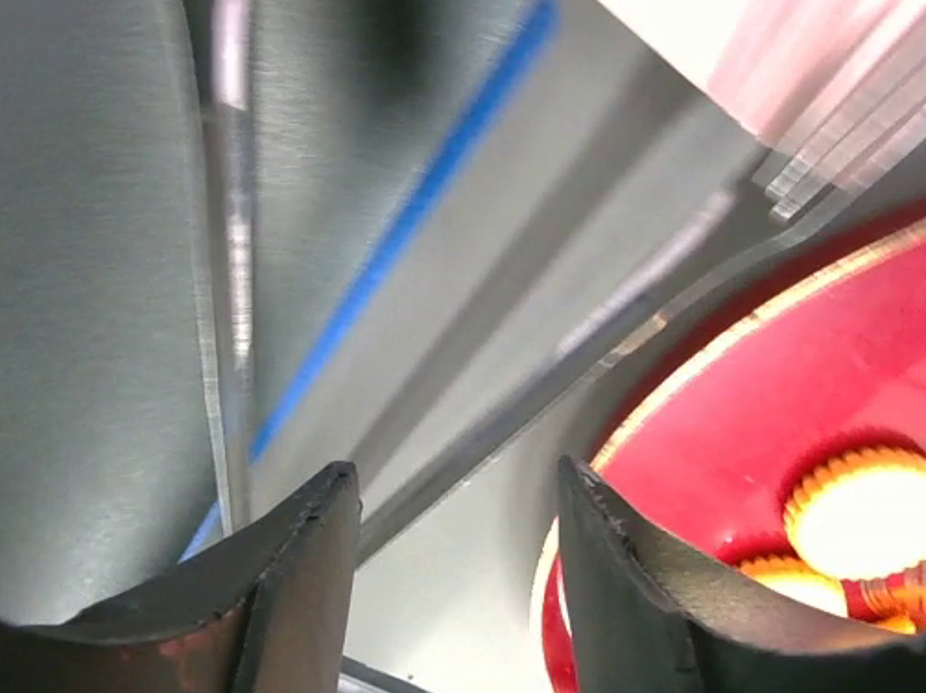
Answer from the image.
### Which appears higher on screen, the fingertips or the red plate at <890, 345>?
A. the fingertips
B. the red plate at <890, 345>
B

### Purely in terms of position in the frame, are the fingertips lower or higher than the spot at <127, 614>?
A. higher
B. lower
A

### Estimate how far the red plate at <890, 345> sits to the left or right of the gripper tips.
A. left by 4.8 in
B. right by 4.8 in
B

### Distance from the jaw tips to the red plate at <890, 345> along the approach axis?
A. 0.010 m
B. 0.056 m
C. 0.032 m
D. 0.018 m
B

